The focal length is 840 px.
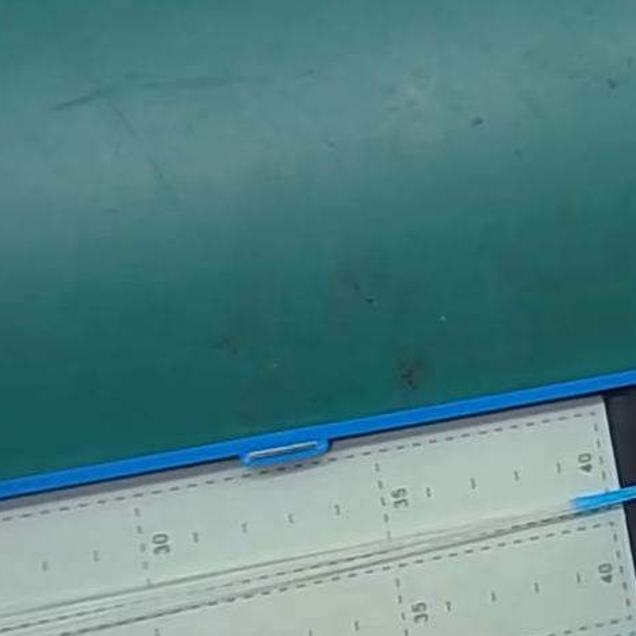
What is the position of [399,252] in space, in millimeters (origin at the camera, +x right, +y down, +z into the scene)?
(19, -15, 193)

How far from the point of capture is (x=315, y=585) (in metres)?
0.180

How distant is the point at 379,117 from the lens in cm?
19.7

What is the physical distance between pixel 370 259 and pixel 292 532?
2.50 inches

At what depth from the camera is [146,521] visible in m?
0.181

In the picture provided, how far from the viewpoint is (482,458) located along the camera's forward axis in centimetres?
18.3

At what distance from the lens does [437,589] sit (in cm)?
17.9

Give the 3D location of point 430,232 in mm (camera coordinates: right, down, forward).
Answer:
(26, -20, 194)

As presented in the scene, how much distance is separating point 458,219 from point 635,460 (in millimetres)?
69

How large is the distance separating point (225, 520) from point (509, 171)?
102 mm

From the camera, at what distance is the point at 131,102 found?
19.7cm

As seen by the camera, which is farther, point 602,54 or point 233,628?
point 602,54

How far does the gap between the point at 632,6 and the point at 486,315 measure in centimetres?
8.5

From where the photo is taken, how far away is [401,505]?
18.1 cm

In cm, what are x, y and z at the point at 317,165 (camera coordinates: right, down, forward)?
(0.1, -3.4, 19.5)

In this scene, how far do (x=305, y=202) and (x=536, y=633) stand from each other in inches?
4.34

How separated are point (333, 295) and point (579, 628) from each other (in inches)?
3.69

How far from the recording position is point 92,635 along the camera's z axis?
0.589 ft

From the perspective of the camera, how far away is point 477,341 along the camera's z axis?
191 millimetres
